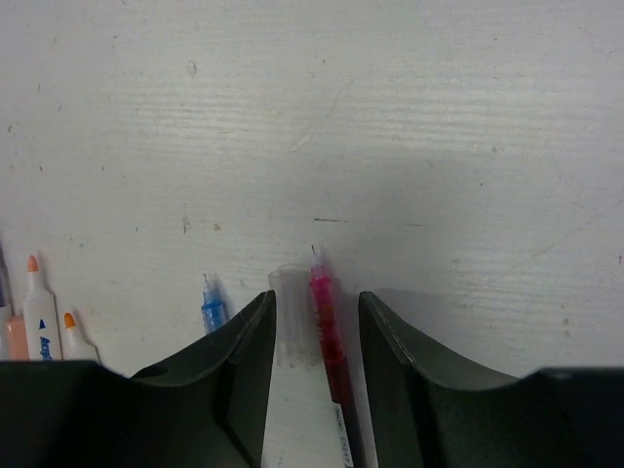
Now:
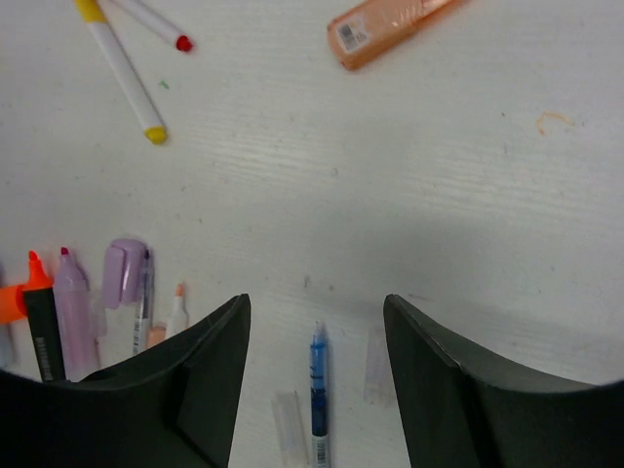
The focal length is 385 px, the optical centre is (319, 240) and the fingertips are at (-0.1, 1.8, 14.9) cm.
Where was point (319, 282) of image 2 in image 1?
[201, 222]
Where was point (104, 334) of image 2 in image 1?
out of view
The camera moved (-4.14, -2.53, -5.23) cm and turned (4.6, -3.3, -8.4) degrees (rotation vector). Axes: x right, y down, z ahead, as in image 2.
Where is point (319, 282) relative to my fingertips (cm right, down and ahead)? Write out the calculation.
Match in image 1: (201, 222)
Lens distortion: small
Corrected for the turn = (201, 222) rotated by (-4.6, 3.3, 8.4) degrees = (227, 238)
Shift in x = 227 - 319 = -92 px
Pixels from centre = 227 - 319 = -92 px
Depth = (focal length × move right - pixels from centre × move ahead) / shift = (385 × (-4.14) - (-92) × (-5.23)) / (-92) = (-1593.9 - 481.16) / (-92) = -2075.06 / (-92) = 22.6 cm
Right of the camera = (x - centre x) × depth / focal length = (319 - 319) × 22.6 / 385 = 0.0 cm
Down from the camera = (y - centre y) × depth / focal length = (282 - 240) × 22.6 / 385 = 2.5 cm
Offset = (right, down, depth) - fingertips = (0.0, 2.5, 22.6) - (-0.1, 1.8, 14.9) = (0.1, 0.7, 7.7) cm
Is that point where the fingertips would close? no
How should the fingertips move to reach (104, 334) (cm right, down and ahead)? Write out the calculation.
Match in image 1: out of view, so can't triangulate
Estimated depth ≈ 27.3 cm
Right of the camera ≈ -15.4 cm
Down from the camera ≈ 6.8 cm
Offset = (right, down, depth) - fingertips = (-15.4, 6.8, 27.3) - (-0.1, 1.8, 14.9) = (-15.3, 5.0, 12.4) cm
Is that point where the fingertips would close? no
